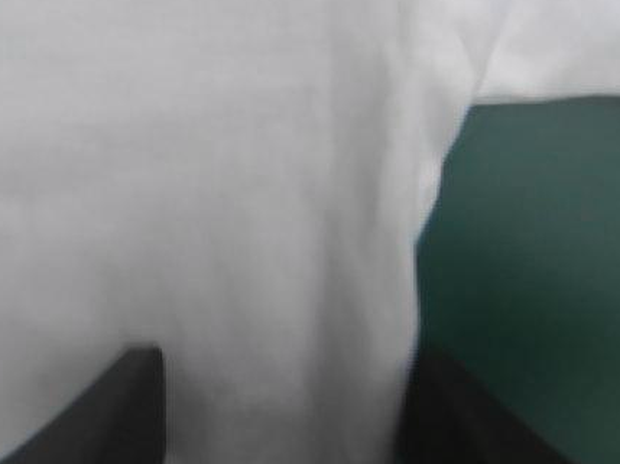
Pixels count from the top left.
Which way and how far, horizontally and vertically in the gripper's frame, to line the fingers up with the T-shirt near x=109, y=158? left: 3 centimeters, then up: 4 centimeters
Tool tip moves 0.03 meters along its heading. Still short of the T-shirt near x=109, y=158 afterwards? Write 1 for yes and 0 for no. 0
